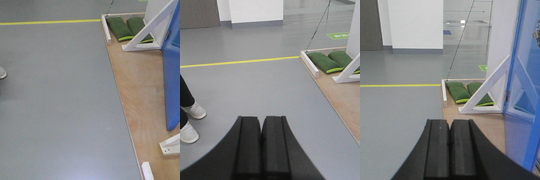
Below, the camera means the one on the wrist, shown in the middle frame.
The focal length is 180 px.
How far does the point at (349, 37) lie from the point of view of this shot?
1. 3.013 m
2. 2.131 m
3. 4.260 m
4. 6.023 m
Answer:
2.
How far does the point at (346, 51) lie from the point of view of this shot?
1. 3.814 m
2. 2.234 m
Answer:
2.
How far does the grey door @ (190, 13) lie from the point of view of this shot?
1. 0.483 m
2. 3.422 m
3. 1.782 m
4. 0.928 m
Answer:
2.
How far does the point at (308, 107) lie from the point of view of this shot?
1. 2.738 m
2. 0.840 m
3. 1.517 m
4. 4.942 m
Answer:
3.
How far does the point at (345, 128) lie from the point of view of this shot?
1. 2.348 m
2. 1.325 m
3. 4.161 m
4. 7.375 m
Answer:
2.
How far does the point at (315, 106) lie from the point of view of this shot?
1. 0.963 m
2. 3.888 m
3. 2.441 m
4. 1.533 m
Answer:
4.
